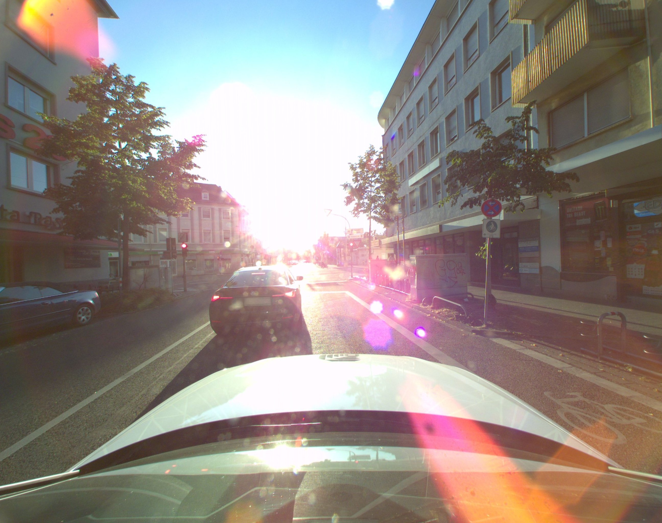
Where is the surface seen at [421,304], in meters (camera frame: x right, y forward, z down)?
(2.81, 8.15, 1.45)

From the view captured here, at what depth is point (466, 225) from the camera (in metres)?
11.2

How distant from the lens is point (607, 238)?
729 centimetres

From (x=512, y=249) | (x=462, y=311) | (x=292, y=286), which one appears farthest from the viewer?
(x=512, y=249)

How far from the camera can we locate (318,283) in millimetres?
17300

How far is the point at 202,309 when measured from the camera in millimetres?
8653

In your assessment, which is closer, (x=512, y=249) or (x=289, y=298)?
(x=289, y=298)

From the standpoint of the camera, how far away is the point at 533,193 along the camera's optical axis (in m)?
5.09

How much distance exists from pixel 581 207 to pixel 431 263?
4.92 metres

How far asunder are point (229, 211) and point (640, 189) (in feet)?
142

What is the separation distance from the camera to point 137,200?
32.2ft

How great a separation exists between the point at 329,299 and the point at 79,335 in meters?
7.20

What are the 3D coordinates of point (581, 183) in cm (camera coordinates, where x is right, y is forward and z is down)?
(790, 796, -242)

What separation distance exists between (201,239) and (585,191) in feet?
139

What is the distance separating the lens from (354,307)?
320 inches

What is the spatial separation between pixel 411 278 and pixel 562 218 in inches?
217

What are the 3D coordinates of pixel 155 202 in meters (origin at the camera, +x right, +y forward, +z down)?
(-7.07, 9.74, -2.23)

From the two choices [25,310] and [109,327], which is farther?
[109,327]

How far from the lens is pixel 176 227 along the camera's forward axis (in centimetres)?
3694

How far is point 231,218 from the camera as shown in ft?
134

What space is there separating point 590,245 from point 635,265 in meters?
1.17

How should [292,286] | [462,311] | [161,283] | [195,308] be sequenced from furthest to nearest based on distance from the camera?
1. [161,283]
2. [195,308]
3. [462,311]
4. [292,286]

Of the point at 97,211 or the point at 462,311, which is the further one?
the point at 97,211
